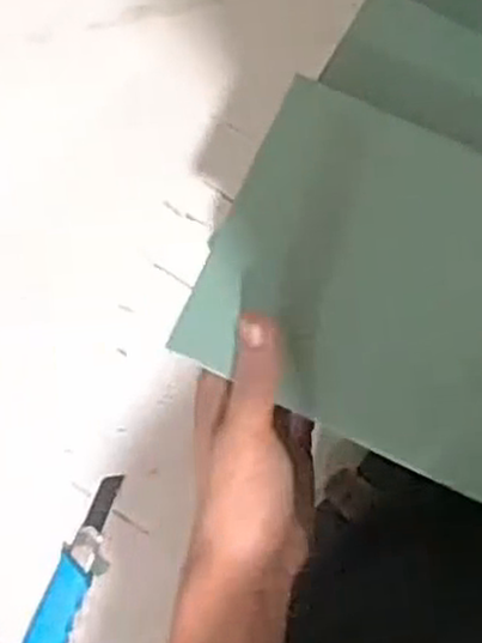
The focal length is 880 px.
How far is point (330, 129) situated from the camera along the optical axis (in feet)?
1.404

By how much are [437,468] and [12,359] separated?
0.445 metres

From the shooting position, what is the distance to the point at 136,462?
0.725 meters

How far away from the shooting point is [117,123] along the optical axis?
71.8 centimetres

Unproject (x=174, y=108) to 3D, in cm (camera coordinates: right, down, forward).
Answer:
(-5.3, -16.9, 69.3)

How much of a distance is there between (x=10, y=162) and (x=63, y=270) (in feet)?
0.327

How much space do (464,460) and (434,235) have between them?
110mm

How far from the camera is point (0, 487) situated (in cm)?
76.7

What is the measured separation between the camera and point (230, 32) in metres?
0.672

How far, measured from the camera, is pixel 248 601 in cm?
43.0

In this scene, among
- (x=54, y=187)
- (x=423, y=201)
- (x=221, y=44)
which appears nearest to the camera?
(x=423, y=201)

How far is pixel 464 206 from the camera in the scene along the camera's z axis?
1.372 feet

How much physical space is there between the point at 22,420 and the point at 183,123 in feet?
0.932

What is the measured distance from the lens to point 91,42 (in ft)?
2.352

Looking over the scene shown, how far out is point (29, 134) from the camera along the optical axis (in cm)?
73.9

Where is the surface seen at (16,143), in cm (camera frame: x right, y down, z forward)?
(-18.6, -14.9, 74.2)

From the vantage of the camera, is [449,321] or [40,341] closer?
[449,321]

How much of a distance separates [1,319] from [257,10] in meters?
0.335

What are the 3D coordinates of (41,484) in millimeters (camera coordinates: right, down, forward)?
(-165, 134, 757)

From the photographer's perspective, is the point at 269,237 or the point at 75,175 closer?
the point at 269,237

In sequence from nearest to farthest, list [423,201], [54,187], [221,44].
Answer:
[423,201]
[221,44]
[54,187]

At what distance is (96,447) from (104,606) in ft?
0.422

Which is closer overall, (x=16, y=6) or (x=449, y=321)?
(x=449, y=321)
